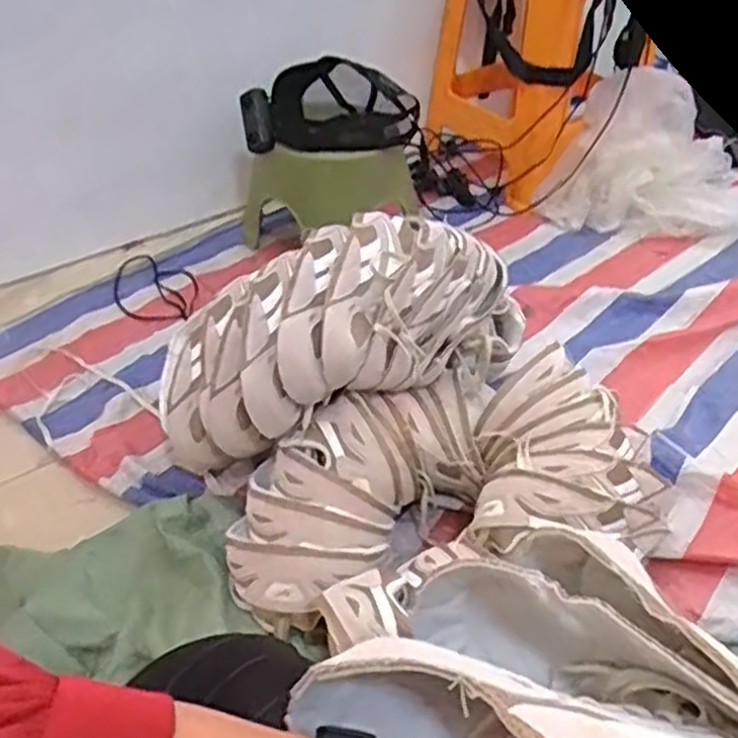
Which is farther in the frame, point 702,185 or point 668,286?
point 702,185

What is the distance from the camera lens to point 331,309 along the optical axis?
804mm

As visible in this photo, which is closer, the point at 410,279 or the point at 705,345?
the point at 410,279

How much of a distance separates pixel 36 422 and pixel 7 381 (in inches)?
7.62

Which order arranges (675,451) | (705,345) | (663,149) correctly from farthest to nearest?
1. (663,149)
2. (705,345)
3. (675,451)

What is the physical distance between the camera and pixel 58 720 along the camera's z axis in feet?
0.704

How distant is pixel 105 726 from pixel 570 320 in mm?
1148

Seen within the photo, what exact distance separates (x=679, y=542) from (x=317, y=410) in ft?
1.544

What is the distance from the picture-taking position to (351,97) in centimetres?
130.7

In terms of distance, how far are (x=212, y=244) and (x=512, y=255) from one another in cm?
61.9

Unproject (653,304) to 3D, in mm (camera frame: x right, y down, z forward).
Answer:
(480, -108, 1277)

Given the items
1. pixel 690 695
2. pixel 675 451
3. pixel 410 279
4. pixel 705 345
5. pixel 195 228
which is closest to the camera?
pixel 690 695

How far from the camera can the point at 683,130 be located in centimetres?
142.3

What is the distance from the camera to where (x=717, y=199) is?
5.046 ft

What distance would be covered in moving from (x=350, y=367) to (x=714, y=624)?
50.1 centimetres

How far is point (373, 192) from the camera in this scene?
4.739 feet

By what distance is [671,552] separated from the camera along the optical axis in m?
0.900

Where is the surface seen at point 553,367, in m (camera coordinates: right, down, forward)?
(0.218, -0.002, 0.896)

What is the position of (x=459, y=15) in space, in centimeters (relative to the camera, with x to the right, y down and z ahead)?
(18.5, -72.4, 155.3)

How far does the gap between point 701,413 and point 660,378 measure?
3.08 inches

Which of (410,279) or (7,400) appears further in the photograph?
(7,400)

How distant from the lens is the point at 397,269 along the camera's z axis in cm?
84.8

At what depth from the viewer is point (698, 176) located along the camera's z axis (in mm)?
1517
